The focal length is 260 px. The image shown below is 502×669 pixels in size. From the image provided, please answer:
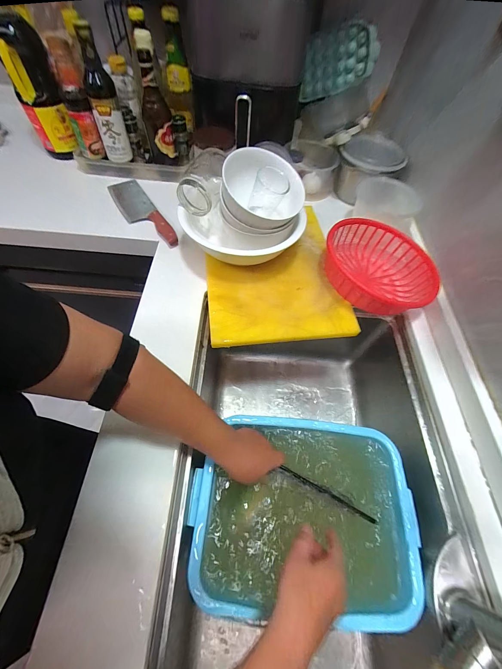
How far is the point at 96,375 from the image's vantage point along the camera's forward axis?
0.254 meters

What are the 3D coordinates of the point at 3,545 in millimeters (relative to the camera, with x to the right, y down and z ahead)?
(-174, 148, 185)

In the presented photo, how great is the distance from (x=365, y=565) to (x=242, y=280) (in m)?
0.509

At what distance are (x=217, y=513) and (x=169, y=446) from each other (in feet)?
0.456

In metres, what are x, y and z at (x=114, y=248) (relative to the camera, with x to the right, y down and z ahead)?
(-0.323, -0.202, 0.624)

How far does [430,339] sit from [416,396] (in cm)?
11.5

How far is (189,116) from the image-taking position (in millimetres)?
702

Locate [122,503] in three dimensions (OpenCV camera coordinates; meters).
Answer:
(-0.174, 0.228, 0.357)

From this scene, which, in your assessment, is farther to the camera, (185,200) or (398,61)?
(398,61)

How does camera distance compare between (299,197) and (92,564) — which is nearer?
(92,564)

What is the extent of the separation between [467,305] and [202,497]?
0.561 metres

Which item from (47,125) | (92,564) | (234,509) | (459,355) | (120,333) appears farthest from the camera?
(47,125)

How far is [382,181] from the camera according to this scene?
650 mm

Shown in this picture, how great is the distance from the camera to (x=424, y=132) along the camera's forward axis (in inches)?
24.88

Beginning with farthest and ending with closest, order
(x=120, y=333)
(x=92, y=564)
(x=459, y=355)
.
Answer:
1. (x=459, y=355)
2. (x=92, y=564)
3. (x=120, y=333)

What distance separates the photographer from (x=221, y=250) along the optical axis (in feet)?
1.528

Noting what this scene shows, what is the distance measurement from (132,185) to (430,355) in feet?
2.669

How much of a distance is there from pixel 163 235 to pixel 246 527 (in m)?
0.594

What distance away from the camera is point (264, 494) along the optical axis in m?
0.428

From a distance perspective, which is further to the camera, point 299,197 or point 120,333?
point 299,197

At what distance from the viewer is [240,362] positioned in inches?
27.85

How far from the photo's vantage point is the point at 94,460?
1.220 feet

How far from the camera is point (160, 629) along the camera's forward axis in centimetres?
31.4
